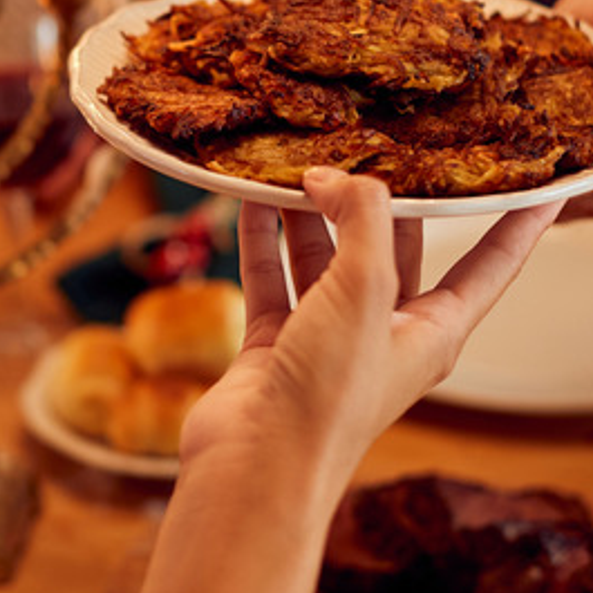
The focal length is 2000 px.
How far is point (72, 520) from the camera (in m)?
0.997
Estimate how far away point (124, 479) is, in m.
1.024
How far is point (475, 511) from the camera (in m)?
0.891
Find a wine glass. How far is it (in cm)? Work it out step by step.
Position in the image: (36, 168)
Edge pixels: (14, 30), (23, 347)
Size in the image = √((23 − 14)² + (347 − 30)²) = 317 px
Physical size ≈ 17.3 cm
Depth = focal length × physical size / size in the image = 2000 × 17.3 / 317 = 109.1 cm
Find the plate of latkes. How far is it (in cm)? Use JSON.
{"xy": [365, 90], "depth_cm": 77.9}
